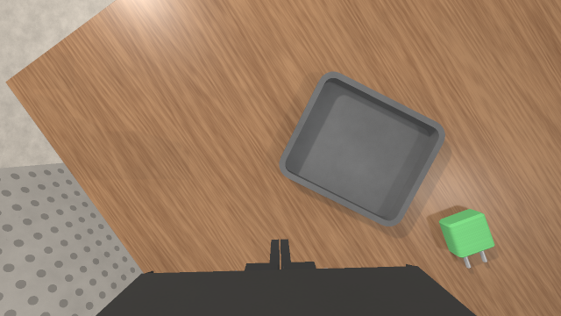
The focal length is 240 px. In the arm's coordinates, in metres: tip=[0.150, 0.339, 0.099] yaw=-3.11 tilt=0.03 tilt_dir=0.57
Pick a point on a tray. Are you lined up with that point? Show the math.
Tray: pixel (361, 149)
Going straight down, the gripper lands at: (281, 199)
Offset right in the image ≈ 0.092 m
Offset up in the image ≈ 0.055 m
Image right, in the arm's axes = (cos(yaw), sin(yaw)) = (cos(-3.11), sin(-3.11)) = (-1.000, -0.032)
Image up, in the arm's axes = (-sin(yaw), cos(yaw)) = (0.032, -1.000)
Move = offset right * image right + offset up * image up = 0.092 * (-1.000, -0.032) + 0.055 * (0.032, -1.000) = (-0.090, -0.058) m
Target = tip + move = (0.150, 0.339) + (-0.090, -0.058) = (0.060, 0.281) m
Length of the move = sqrt((-0.090)^2 + (-0.058)^2) = 0.107 m
Lined up (within 0.02 m)? 0.107 >= 0.02, so no
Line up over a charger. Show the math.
Charger: pixel (467, 234)
Going straight down, the gripper lands at: (281, 199)
Offset right in the image ≈ 0.198 m
Offset up in the image ≈ -0.036 m
Image right, in the arm's axes = (cos(yaw), sin(yaw)) = (cos(-3.11), sin(-3.11)) = (-1.000, -0.032)
Image up, in the arm's axes = (-sin(yaw), cos(yaw)) = (0.032, -1.000)
Move = offset right * image right + offset up * image up = 0.198 * (-1.000, -0.032) + (-0.036) * (0.032, -1.000) = (-0.199, 0.030) m
Target = tip + move = (0.150, 0.339) + (-0.199, 0.030) = (-0.049, 0.369) m
Length of the move = sqrt((-0.199)^2 + 0.030^2) = 0.201 m
Lined up before moving (within 0.02 m)? 0.201 >= 0.02, so no
